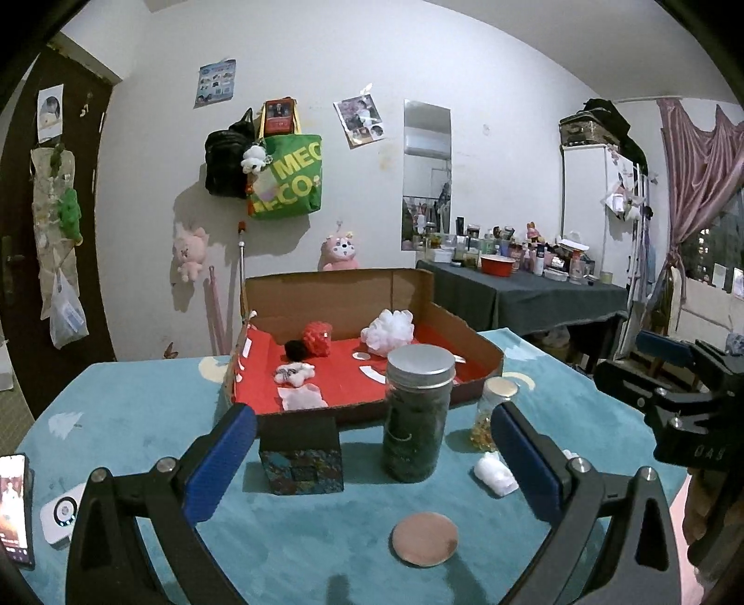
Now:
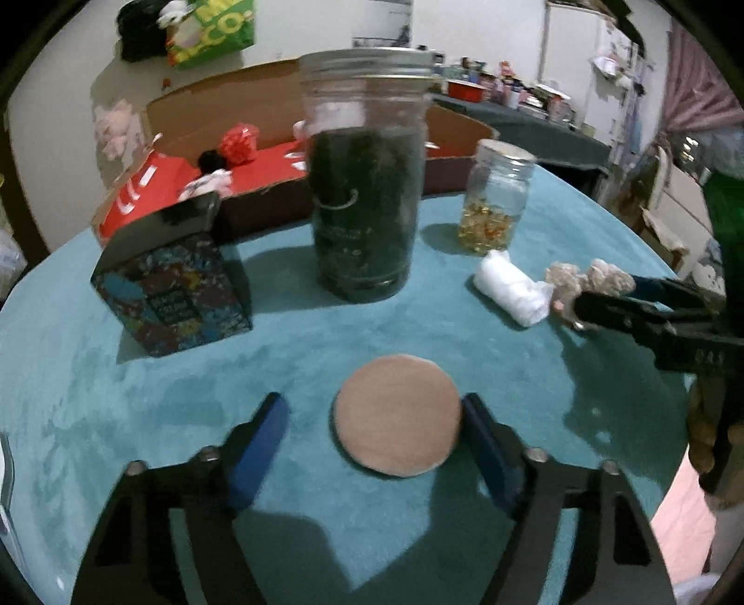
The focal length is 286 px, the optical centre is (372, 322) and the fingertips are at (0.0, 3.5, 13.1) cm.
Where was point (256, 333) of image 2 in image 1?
[346, 493]
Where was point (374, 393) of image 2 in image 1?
[412, 529]
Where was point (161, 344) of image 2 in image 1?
[284, 489]
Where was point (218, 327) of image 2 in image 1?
[324, 487]
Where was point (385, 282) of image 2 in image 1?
[421, 472]
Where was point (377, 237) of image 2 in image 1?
[419, 454]
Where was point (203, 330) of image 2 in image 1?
[315, 487]
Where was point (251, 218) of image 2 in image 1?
[340, 419]
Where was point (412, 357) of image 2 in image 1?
[434, 513]
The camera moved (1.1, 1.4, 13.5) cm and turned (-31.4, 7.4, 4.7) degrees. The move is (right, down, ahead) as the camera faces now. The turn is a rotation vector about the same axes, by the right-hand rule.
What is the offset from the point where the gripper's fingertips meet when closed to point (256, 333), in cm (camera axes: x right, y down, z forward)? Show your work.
In image 1: (346, 493)
Lens distortion: too large to triangulate
Estimated depth ≈ 14.2 cm
Right of the camera ≈ -6.1 cm
Down from the camera ≈ 0.5 cm
Offset = (right, down, depth) - fingertips = (-6.1, 0.5, 14.2) - (0.0, 3.5, 13.1) = (-6.1, -3.0, 1.1) cm
Between the fingers? no
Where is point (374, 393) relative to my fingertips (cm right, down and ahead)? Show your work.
In image 1: (412, 529)
Lens distortion: too large to triangulate
Estimated depth ≈ 11.7 cm
Right of the camera = (x - centre x) * depth / focal length = (374 - 372) * 11.7 / 286 = 0.1 cm
Down from the camera = (y - centre y) * depth / focal length = (393 - 322) * 11.7 / 286 = 2.9 cm
Offset = (right, down, depth) - fingertips = (0.1, 2.9, 11.7) - (0.0, 3.5, 13.1) = (0.1, -0.6, -1.4) cm
Between the fingers? yes
